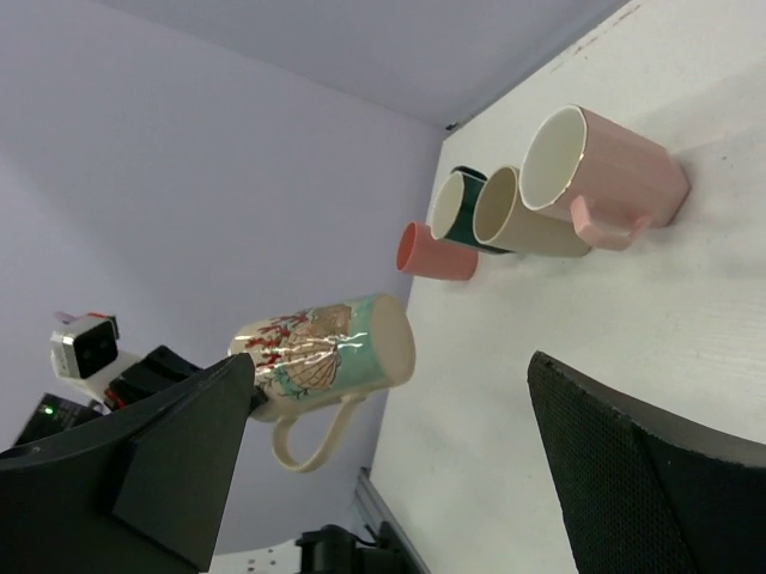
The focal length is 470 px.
If this scene were split into depth-ordered layers for compositing, would the layer for the dark green cup sit below the layer for the cream mug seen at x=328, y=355?
yes

If the picture were mirrored horizontally, on which side of the cream mug would the dark green cup show up, right or left?
left

If a sonar at the camera pinged, whose echo would come back last, the dark green cup or the cream mug?
the dark green cup

In this photo, which edge of the cream mug faces toward the dark green cup: left or right?
right

